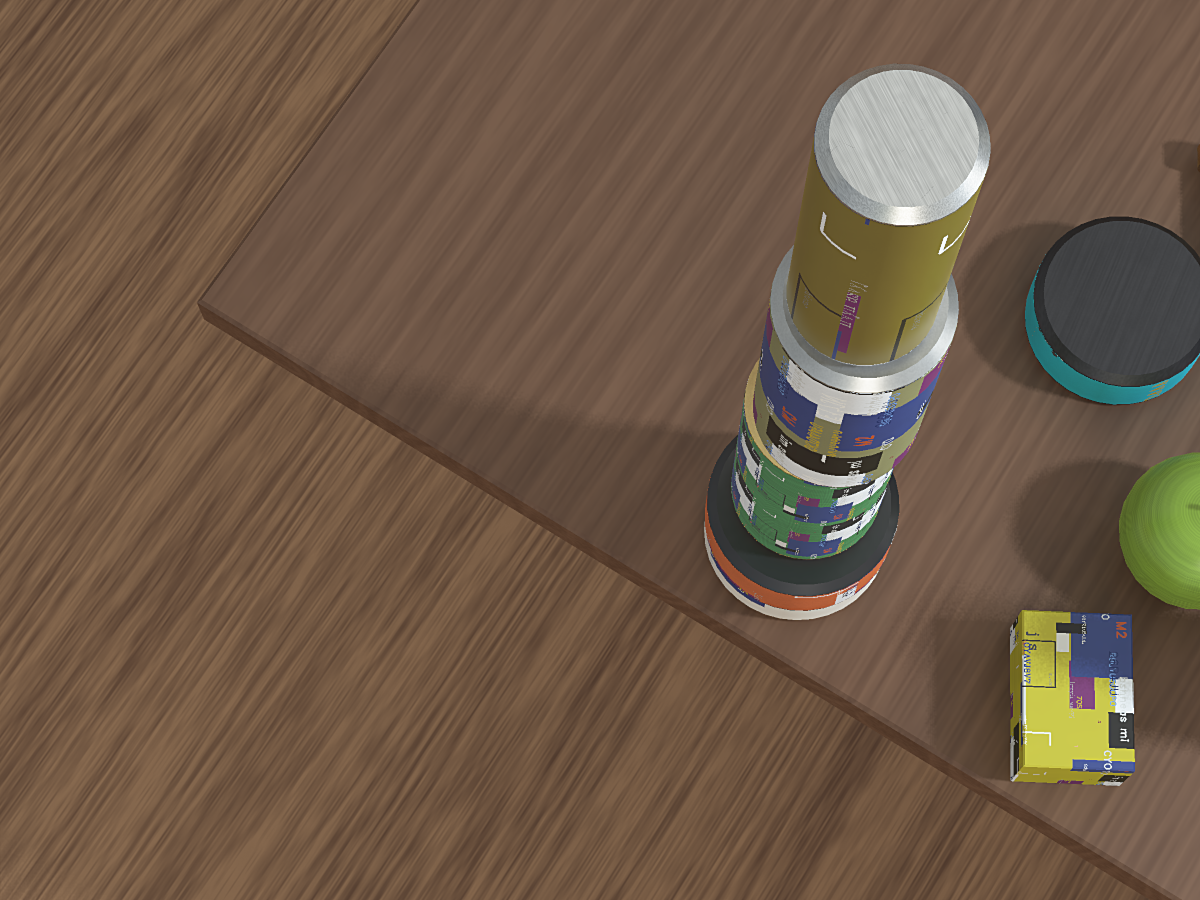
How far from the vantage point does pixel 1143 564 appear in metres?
1.144

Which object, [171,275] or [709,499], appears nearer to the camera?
[709,499]

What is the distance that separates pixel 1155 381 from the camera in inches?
46.54

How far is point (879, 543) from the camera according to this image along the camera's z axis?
3.672 ft

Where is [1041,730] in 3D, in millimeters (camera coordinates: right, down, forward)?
(194, 124, 1127)

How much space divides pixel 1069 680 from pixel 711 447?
0.200m

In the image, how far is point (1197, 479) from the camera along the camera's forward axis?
113.5cm

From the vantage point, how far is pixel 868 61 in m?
1.267

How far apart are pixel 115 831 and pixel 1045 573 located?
883 mm

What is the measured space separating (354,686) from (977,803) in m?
0.460

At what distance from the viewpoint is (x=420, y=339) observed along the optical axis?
1.223 metres

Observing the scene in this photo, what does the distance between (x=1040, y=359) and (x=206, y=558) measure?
861 mm

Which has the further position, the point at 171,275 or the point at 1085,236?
the point at 171,275

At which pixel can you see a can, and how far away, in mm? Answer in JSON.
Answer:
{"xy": [1116, 310], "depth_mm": 1189}

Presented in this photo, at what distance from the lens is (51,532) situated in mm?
1907

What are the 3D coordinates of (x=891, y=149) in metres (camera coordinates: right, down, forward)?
(0.087, -0.090, 0.764)

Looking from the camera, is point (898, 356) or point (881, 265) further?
point (898, 356)

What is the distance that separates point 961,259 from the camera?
1.235 metres
